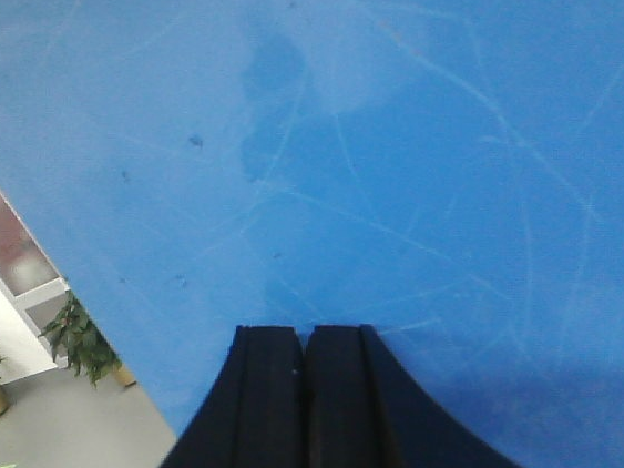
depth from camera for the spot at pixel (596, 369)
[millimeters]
Its depth is about 117 mm.
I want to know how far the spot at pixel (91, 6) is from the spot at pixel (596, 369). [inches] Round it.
About 5 in, straight-line.
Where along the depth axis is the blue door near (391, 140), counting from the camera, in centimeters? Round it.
Looks like 11 cm.
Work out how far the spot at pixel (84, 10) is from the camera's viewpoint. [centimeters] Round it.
11 cm, roughly.
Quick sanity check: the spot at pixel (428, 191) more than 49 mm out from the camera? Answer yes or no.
Yes.
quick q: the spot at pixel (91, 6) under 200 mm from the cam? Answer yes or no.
Yes.
